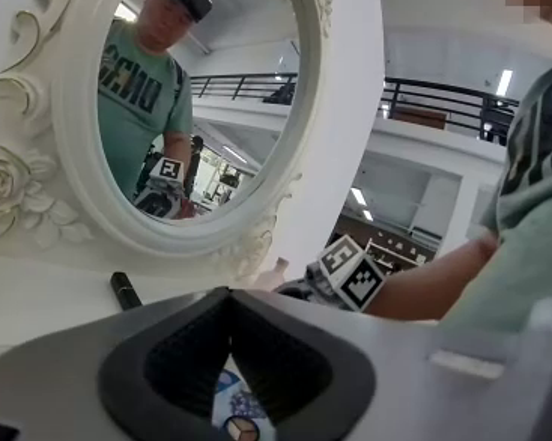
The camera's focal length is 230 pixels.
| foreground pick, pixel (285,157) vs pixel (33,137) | Pixel (33,137) |
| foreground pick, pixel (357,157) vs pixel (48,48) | Pixel (48,48) |
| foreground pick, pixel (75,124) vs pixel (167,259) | Pixel (75,124) |
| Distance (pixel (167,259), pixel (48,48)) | 35 cm |
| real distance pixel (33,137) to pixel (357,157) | 124 cm |
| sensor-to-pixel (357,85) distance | 79 cm |
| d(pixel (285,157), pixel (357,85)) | 53 cm |
